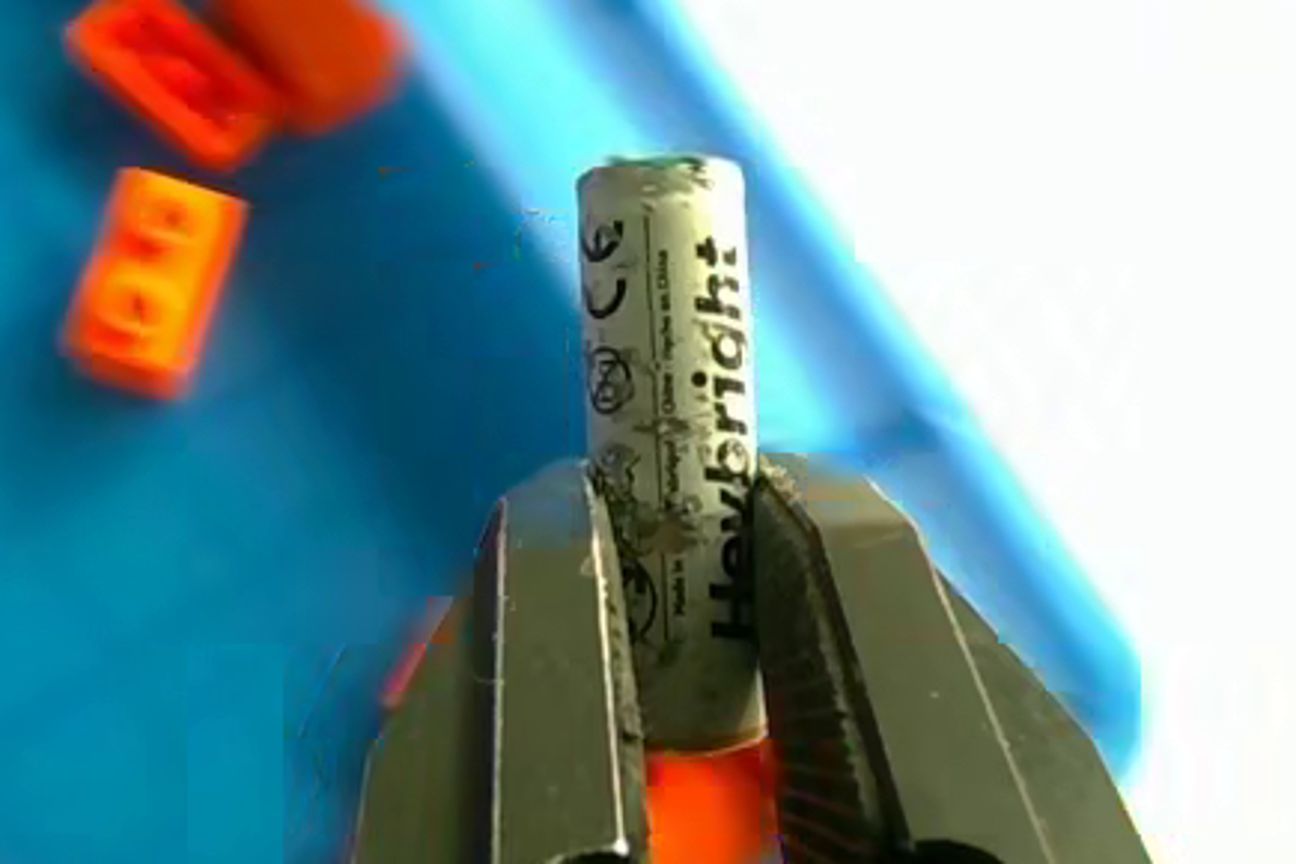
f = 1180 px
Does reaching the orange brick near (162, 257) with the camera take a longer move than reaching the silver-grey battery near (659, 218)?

yes

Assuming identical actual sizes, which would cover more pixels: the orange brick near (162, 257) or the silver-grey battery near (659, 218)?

the silver-grey battery

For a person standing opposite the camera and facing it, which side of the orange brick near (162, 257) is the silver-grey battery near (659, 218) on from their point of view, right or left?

left

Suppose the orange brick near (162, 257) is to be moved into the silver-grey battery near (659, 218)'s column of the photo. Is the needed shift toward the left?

no

